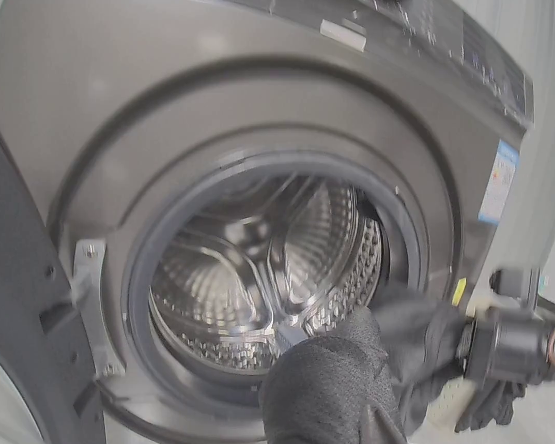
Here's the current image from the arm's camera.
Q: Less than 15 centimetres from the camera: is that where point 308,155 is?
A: no
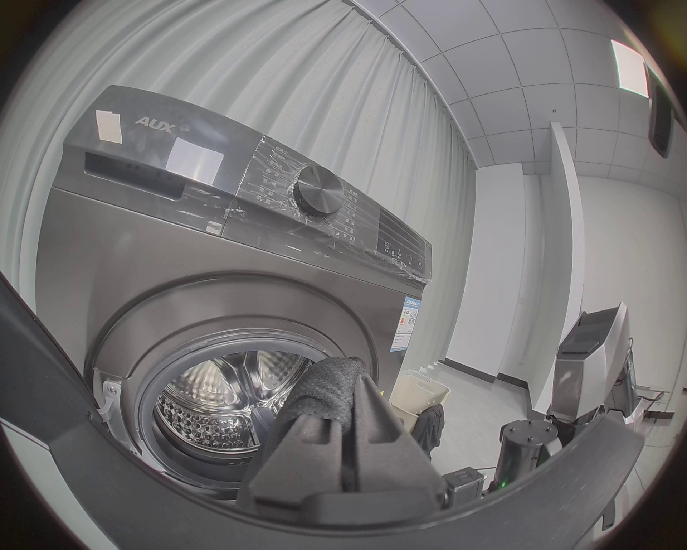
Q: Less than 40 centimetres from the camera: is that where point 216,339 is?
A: yes
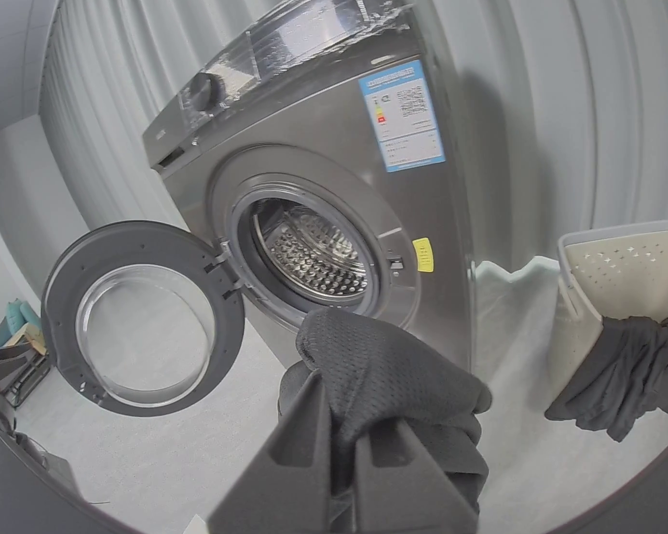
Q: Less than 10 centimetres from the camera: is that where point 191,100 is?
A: no
